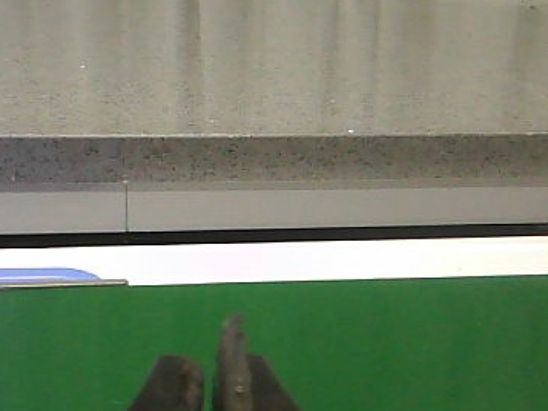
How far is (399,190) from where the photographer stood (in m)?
0.623

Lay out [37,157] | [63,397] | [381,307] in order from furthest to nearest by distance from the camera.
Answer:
[37,157] > [381,307] > [63,397]

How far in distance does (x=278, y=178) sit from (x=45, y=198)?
0.184m

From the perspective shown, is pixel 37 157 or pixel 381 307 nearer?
pixel 381 307

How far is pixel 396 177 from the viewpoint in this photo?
0.615 m

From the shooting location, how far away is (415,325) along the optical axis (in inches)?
15.90

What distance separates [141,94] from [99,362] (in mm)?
345

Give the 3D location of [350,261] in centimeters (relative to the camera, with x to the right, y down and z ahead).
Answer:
(6.2, 4.5, 61.3)

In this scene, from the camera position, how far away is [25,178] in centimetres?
55.8

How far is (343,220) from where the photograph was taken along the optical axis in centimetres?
62.7

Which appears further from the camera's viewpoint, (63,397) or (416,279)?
(416,279)

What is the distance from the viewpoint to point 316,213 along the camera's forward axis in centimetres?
62.0

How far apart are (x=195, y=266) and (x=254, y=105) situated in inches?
6.16

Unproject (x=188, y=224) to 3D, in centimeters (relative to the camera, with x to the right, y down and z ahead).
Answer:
(-7.0, 1.6, 60.8)

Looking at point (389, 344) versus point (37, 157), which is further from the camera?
point (37, 157)

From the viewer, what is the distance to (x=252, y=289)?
429mm

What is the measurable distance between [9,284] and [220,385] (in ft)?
1.095

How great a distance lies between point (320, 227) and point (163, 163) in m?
0.144

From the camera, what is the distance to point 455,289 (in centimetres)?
44.0

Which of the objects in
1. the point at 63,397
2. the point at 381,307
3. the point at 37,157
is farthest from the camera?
the point at 37,157

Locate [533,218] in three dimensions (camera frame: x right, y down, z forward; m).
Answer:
(0.218, 0.012, 0.659)

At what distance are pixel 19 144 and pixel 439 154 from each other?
1.068ft

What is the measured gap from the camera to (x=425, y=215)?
638mm
